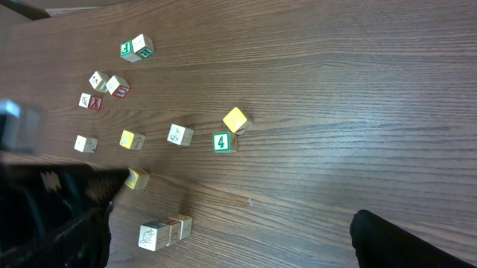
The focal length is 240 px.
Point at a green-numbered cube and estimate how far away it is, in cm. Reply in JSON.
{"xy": [224, 138], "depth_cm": 37.5}
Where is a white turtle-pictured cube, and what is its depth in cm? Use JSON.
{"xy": [179, 137], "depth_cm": 41.0}
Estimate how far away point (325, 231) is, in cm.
33.0
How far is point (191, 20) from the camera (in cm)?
46.9
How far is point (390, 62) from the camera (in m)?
0.323
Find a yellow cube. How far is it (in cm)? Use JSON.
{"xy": [237, 121], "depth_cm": 37.0}
